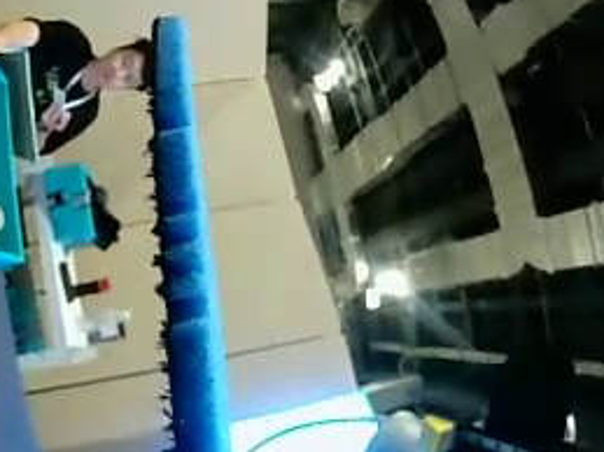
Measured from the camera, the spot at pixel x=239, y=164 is 269.8 centimetres away.
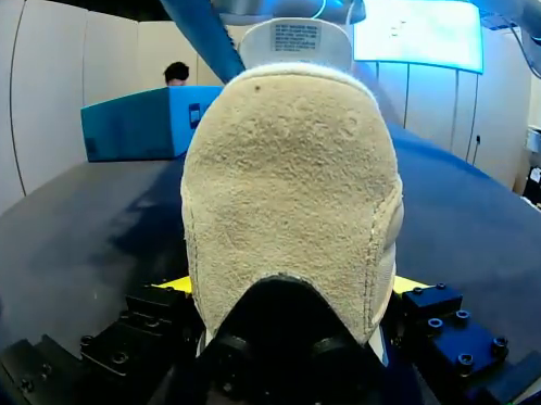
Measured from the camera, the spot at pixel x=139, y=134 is 40.2 centimetres away.
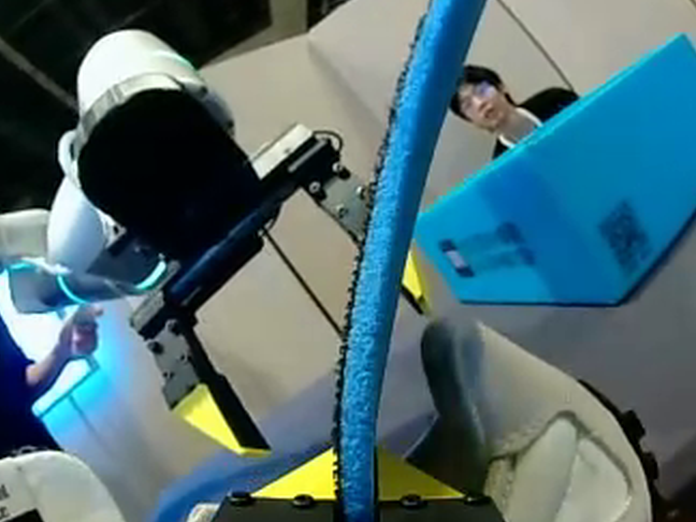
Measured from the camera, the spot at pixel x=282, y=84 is 181.9 centimetres away.
